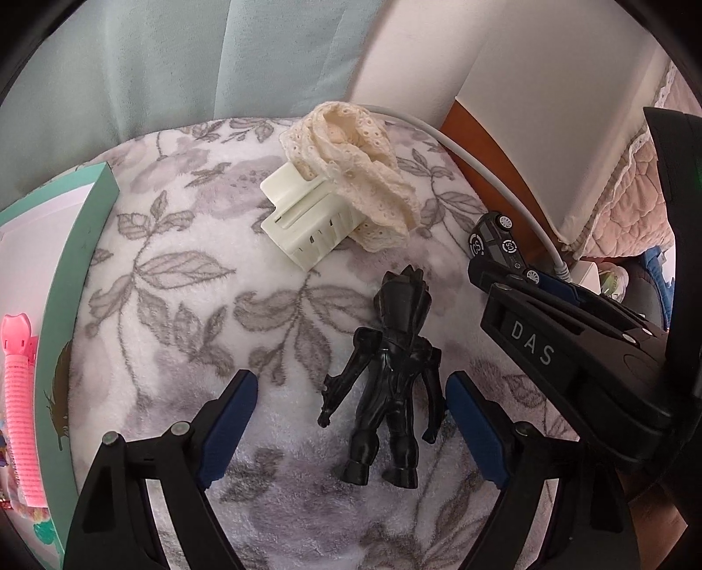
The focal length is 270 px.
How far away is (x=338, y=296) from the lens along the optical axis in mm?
141

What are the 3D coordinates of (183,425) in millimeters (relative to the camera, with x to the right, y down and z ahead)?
(-54, 40, 68)

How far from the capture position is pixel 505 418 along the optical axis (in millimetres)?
75

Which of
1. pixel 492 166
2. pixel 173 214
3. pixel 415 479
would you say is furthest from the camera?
pixel 492 166

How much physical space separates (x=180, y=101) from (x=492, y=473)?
1.041 ft

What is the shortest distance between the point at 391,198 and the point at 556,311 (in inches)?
3.23

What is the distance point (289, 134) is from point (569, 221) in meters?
0.202

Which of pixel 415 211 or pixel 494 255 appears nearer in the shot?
pixel 415 211

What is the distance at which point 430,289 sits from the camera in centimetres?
15.6

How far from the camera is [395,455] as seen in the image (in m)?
0.097

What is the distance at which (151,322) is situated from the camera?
113mm

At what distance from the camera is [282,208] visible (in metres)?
0.136

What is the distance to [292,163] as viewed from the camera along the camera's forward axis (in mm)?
137

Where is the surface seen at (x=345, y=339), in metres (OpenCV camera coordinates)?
(-0.002, 0.018, 0.132)

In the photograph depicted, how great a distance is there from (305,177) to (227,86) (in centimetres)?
14.7

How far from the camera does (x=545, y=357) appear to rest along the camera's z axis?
6.3 centimetres
